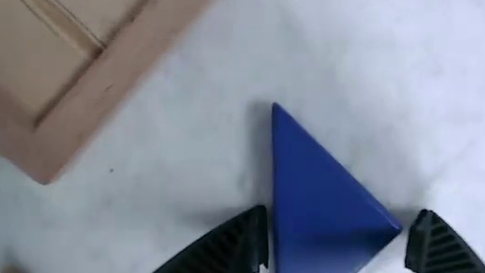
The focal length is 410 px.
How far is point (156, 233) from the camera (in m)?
0.118
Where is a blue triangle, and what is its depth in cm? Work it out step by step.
Pixel: (330, 226)
Edge pixels: (273, 222), (397, 220)
Size in pixels = √((397 − 273)² + (222 − 220)²) = 124 px
Real size ≈ 3.4 cm
Distance from the camera = focal length × real size / size in pixels = 410 × 3.4 / 124 = 11.2 cm
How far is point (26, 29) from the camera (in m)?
0.103
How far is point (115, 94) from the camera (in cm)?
10.3
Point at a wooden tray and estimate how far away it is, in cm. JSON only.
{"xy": [81, 11], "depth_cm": 10.2}
